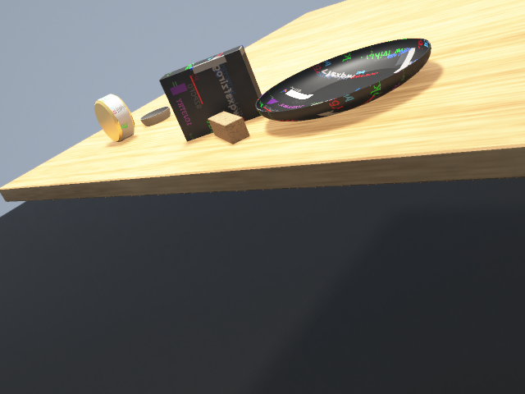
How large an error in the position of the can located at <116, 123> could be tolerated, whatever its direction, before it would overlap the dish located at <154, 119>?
31 millimeters
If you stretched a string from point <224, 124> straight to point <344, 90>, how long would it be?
169 millimeters
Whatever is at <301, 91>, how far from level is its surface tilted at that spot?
23 degrees
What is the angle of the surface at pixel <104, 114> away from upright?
1 degree
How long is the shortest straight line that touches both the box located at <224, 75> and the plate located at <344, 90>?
15 millimeters
